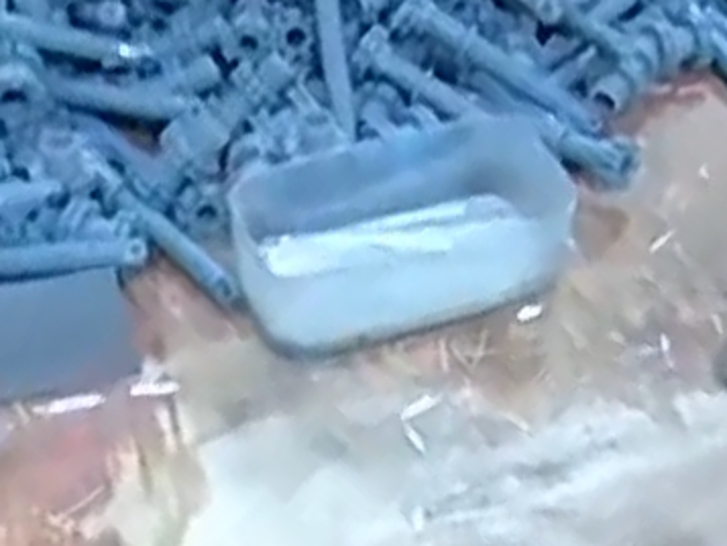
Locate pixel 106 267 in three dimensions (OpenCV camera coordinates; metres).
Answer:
(-0.088, -0.002, 0.462)

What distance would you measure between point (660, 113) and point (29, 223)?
27.2 centimetres

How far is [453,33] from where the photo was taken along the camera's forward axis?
0.55 meters

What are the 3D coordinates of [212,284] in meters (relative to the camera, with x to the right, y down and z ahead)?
(-0.054, 0.004, 0.484)

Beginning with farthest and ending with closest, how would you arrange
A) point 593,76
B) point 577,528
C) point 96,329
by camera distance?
point 593,76 > point 96,329 > point 577,528

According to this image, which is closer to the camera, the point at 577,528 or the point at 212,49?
the point at 577,528

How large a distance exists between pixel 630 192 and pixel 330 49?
13.3 cm

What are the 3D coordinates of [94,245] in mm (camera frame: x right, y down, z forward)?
(-95, -9, 475)

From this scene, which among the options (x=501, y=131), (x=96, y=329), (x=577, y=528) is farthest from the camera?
(x=501, y=131)

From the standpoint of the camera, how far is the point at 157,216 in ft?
1.64

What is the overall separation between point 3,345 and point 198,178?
3.81 inches

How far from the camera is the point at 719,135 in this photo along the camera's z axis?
56.8 cm

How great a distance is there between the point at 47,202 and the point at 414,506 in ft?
0.58

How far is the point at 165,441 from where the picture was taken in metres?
0.44

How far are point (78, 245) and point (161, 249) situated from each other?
0.04 m

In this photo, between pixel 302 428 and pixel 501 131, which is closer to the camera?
pixel 302 428

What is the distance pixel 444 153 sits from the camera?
52.3 centimetres

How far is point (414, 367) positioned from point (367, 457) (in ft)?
0.15

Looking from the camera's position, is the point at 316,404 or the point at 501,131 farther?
the point at 501,131

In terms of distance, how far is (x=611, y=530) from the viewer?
41.9cm

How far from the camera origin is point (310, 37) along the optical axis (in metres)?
0.56

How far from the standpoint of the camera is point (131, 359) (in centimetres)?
46.3

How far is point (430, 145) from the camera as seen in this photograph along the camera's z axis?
1.719ft
